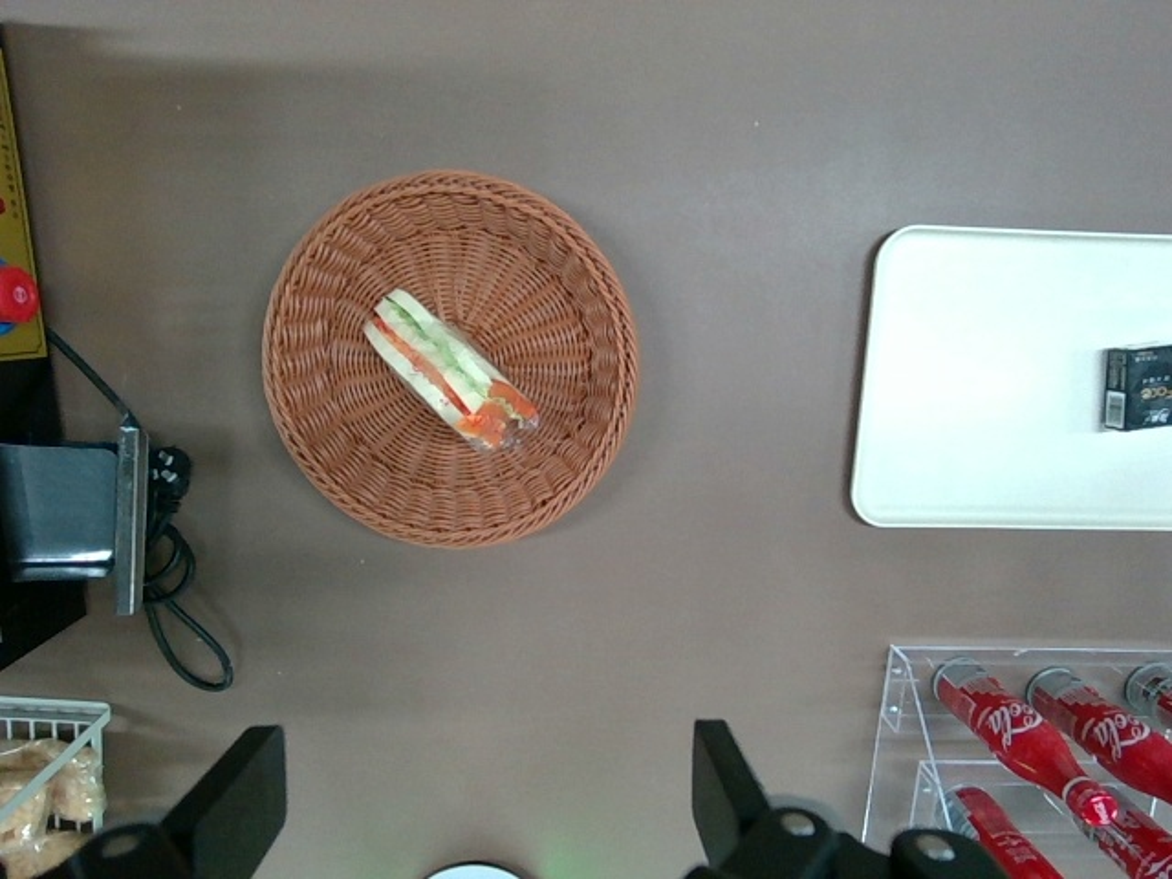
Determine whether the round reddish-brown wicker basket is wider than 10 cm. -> yep
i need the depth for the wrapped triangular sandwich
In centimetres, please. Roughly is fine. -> 50 cm
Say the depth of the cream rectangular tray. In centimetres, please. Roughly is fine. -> 64 cm
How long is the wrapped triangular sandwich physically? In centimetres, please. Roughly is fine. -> 16 cm
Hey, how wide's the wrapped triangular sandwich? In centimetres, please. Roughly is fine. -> 5 cm
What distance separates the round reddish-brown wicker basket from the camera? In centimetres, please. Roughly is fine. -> 59 cm
